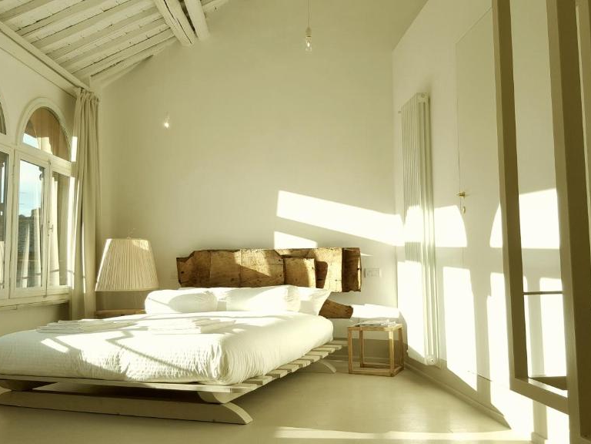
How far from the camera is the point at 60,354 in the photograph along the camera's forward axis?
3.58 m

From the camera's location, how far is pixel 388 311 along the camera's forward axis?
6034 mm

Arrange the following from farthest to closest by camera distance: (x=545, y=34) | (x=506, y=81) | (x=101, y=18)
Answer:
1. (x=101, y=18)
2. (x=545, y=34)
3. (x=506, y=81)

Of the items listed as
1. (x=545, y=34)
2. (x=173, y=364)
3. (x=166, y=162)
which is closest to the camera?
(x=545, y=34)

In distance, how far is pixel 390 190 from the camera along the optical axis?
6150mm

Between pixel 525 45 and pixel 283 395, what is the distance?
286 cm

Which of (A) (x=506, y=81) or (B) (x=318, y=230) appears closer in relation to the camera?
(A) (x=506, y=81)

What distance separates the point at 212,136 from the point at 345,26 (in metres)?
1.93

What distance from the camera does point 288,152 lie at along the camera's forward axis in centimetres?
641

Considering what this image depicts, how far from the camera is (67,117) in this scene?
640cm

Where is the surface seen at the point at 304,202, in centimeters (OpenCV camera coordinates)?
(10, -21, 630)

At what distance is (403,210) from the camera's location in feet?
18.8

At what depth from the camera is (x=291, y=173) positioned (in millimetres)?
6371

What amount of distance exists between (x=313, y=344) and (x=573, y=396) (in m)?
3.90

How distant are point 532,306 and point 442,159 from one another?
1892 millimetres

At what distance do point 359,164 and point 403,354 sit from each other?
204 cm

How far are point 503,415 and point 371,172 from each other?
3.30 m

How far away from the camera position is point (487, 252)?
11.7ft

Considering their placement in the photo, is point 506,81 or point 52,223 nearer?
point 506,81

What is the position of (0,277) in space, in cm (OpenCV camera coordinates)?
(-262, 50, 522)

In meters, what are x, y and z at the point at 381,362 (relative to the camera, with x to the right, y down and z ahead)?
(0.88, 1.43, 5.87)

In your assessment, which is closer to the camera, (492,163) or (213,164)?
(492,163)

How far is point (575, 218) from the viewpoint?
1121mm
